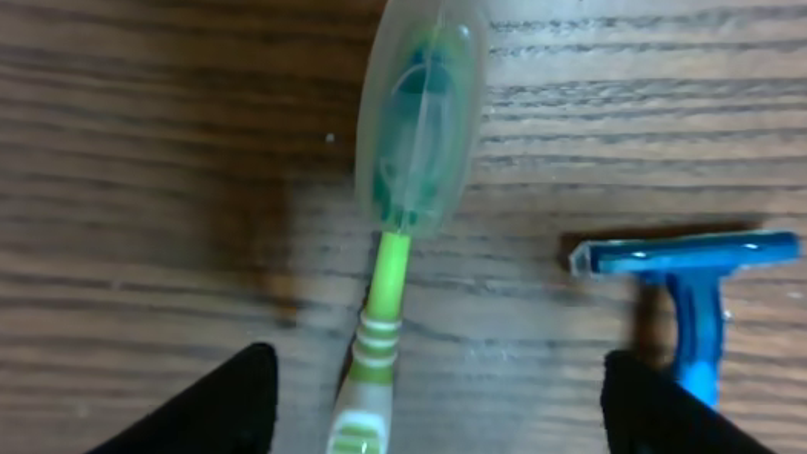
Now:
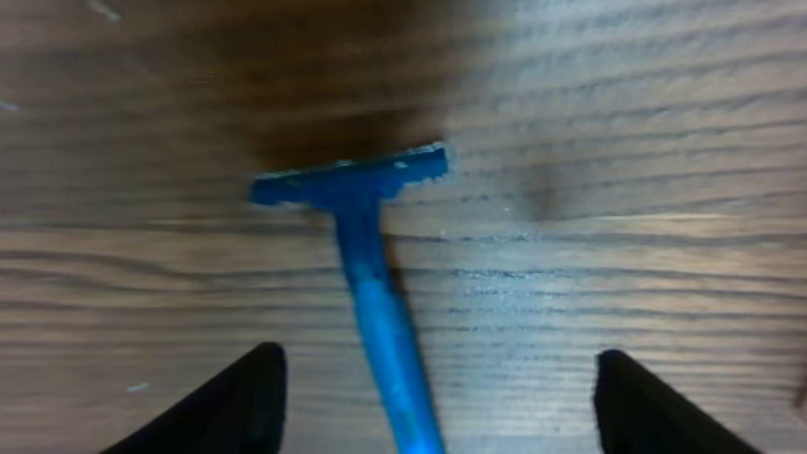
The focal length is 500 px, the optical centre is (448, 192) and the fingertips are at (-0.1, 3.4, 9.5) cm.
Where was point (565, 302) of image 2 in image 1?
out of view
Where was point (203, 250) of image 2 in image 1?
[486, 314]
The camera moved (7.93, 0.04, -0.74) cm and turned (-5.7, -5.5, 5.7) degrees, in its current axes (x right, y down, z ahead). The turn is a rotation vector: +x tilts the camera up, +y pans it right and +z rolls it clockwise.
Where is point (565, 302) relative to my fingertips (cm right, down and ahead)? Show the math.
In image 1: out of view, so can't triangulate
Depth by eye ≈ 12.7 cm
Right of the camera = (x - centre x) · depth / focal length = (565 - 448) · 12.7 / 500 = 3.0 cm
Down from the camera = (y - centre y) · depth / focal length = (302 - 192) · 12.7 / 500 = 2.8 cm
Offset = (right, down, depth) - fingertips = (3.0, 2.8, 12.7) - (-0.1, 3.4, 9.5) = (3.1, -0.6, 3.2) cm
Between the fingers? no
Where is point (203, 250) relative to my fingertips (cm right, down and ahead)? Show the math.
In image 1: (486, 314)
Lens distortion: small
Corrected for the turn = (486, 314) rotated by (5.7, 5.5, -5.7) degrees = (543, 257)
Parallax in x = 543 - 203 = 340 px
Pixels from centre = 543 - 448 = 95 px
Depth = (focal length · move right - pixels from centre · move ahead) / parallax = (500 · 7.93 - 95 · (-0.74)) / 340 = (3965 - (-70.3)) / 340 = 4035.3 / 340 = 11.9 cm
Right of the camera = (x - centre x) · depth / focal length = (203 - 448) · 11.9 / 500 = -5.8 cm
Down from the camera = (y - centre y) · depth / focal length = (250 - 192) · 11.9 / 500 = 1.4 cm
Offset = (right, down, depth) - fingertips = (-5.8, 1.4, 11.9) - (-0.1, 3.4, 9.5) = (-5.7, -2.0, 2.4) cm
Between the fingers? no
